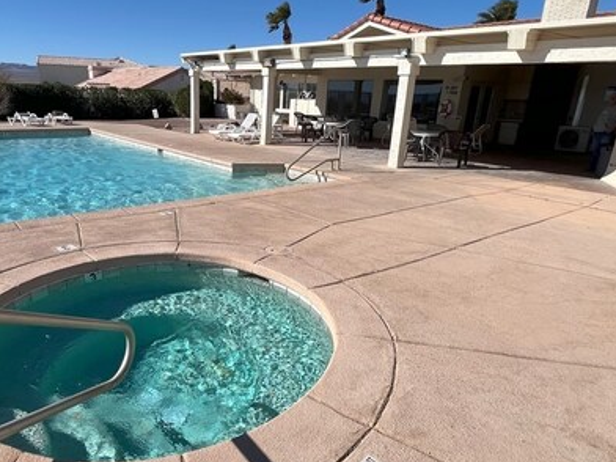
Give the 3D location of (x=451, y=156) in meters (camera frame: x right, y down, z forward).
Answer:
(4.70, -2.50, 15.43)

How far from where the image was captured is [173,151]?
533 inches

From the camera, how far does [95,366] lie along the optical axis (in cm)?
375

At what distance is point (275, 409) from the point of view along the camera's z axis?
342 cm

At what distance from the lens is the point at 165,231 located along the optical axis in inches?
219

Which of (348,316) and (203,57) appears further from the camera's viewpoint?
(203,57)

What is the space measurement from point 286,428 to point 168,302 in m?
2.58

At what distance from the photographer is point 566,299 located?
4.68 m

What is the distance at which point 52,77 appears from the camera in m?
48.0

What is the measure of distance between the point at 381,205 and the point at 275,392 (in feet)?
16.6

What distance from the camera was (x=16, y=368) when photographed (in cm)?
345

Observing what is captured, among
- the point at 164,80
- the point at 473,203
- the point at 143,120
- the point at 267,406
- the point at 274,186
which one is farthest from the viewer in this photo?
the point at 164,80

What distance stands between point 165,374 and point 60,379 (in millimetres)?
923

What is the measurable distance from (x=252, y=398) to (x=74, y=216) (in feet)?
13.8

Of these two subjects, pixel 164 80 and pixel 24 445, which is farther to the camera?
pixel 164 80

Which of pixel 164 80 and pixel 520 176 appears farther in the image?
pixel 164 80

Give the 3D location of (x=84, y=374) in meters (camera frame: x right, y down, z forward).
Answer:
(-2.05, 1.31, 3.63)

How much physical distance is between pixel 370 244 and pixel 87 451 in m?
4.05

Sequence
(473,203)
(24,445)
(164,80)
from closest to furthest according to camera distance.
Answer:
(24,445), (473,203), (164,80)

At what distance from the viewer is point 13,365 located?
346 cm

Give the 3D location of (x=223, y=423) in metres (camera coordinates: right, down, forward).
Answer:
(-0.68, 1.52, 3.28)

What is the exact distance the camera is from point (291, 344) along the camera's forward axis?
4.09 metres

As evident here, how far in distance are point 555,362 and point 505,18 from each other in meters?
46.1
